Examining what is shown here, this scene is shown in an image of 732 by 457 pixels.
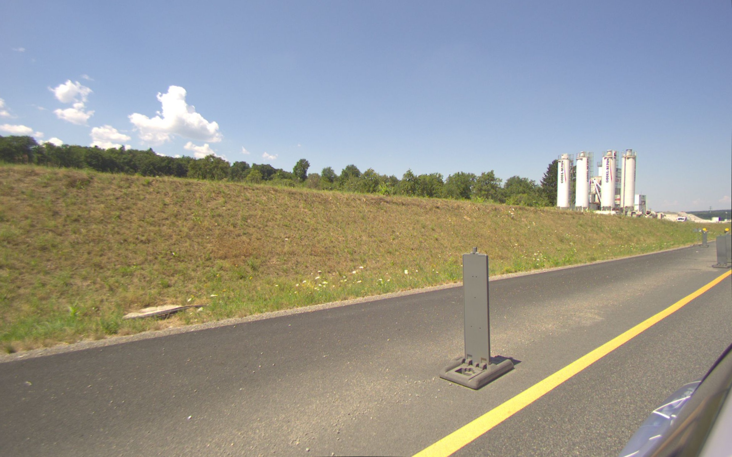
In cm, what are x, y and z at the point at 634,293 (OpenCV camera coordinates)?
(610, 149, 844)

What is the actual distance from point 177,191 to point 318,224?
15.7 ft

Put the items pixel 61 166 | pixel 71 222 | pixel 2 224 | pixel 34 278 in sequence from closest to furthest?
pixel 34 278 → pixel 2 224 → pixel 71 222 → pixel 61 166

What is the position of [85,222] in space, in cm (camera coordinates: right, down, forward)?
(-683, -4, 938)

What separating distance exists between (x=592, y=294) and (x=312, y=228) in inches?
339

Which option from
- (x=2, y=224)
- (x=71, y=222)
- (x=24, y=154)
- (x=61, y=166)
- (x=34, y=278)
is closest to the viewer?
(x=34, y=278)

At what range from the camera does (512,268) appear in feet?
45.8

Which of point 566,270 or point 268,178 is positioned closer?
point 566,270

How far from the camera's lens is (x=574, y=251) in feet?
71.9

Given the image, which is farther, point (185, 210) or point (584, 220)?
point (584, 220)

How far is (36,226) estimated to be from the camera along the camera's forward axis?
868 cm

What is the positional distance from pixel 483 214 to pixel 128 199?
17.9 metres

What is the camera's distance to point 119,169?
441 inches

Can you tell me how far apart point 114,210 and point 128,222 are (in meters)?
0.60

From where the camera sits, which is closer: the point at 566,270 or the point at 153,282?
the point at 153,282

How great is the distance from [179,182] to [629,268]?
52.0 ft

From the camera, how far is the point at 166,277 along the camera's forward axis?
29.1 feet

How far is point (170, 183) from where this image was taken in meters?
12.0

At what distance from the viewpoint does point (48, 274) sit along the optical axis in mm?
7795

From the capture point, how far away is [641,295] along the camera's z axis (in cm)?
815

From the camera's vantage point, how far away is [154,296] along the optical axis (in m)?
8.05

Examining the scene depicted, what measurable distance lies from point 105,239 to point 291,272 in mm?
4640

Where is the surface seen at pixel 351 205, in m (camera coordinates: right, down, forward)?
(-0.42, -0.77, 16.23)
